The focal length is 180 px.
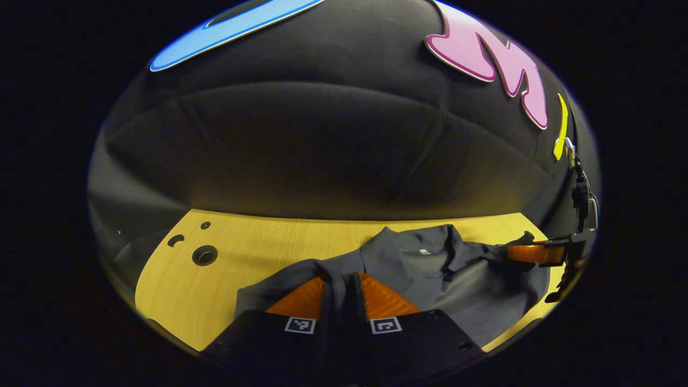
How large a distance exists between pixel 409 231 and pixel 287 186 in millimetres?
230

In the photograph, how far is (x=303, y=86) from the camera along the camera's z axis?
0.132 meters

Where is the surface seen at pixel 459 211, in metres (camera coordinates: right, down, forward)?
(0.260, 0.034, 0.325)

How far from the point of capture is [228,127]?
0.497 ft

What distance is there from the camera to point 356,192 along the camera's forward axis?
0.257 meters

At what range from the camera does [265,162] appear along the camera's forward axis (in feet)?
0.656

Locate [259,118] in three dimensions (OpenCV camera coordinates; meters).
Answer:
(-0.092, -0.098, 0.152)

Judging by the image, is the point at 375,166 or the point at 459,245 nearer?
the point at 375,166

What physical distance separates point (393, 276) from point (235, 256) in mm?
245

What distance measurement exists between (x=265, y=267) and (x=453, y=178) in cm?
33.6

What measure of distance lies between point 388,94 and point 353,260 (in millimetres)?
248

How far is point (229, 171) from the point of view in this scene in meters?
0.203

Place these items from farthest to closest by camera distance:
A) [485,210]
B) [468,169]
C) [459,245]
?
[485,210]
[459,245]
[468,169]

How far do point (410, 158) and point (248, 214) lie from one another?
0.300 metres

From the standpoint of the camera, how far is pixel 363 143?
0.624 feet

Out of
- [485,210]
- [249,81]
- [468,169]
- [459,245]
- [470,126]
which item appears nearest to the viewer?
[249,81]

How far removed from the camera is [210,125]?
0.143 meters

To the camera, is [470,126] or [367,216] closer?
[470,126]

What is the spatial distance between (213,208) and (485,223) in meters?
0.661

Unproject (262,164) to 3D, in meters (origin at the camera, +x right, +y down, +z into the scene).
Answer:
(-0.106, -0.050, 0.201)

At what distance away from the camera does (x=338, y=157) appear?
0.668 ft

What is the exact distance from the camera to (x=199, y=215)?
0.291 metres

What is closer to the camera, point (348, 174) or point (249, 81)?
point (249, 81)
